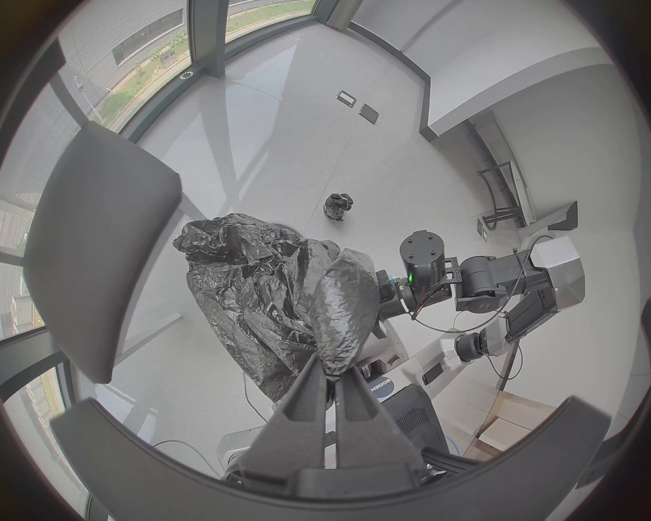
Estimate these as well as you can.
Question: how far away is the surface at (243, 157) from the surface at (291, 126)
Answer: Approximately 286 millimetres

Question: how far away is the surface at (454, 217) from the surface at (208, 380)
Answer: Approximately 1775 millimetres

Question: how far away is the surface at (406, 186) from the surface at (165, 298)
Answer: Approximately 1296 millimetres

